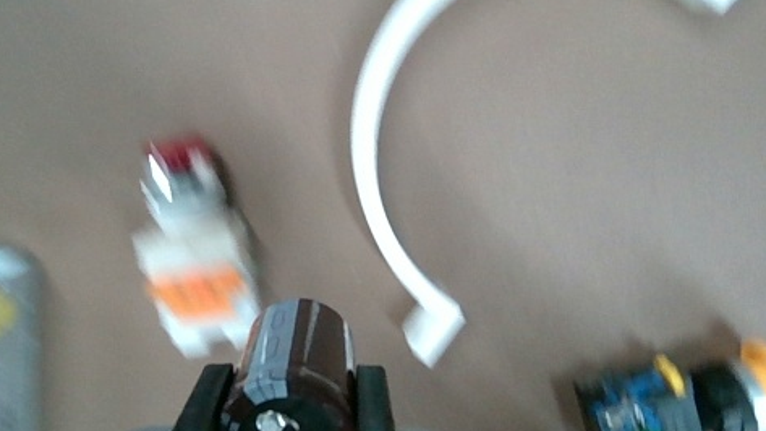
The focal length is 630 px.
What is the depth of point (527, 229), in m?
0.257
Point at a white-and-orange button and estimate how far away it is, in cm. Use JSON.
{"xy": [193, 250], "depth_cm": 23.1}
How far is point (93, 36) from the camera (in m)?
0.248
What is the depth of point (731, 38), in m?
0.243
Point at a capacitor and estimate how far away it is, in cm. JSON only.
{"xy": [292, 389], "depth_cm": 12.9}
